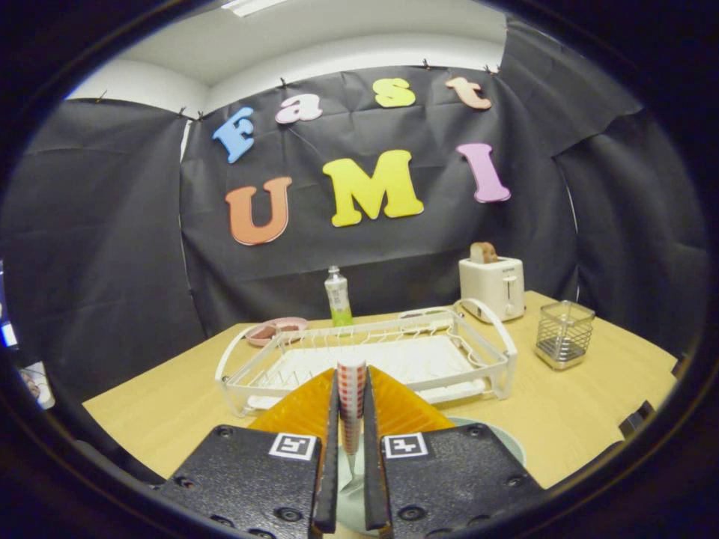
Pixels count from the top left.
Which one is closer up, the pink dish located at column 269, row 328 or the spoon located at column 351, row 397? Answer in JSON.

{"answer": "spoon"}

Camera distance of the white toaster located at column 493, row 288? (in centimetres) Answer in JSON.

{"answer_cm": 52.5}

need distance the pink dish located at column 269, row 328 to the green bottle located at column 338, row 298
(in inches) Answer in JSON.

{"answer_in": 10.6}

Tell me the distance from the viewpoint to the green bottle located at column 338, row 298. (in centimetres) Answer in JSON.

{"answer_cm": 64.6}

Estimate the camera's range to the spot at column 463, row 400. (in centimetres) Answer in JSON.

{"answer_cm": 27.3}

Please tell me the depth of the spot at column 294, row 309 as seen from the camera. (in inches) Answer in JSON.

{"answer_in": 36.3}

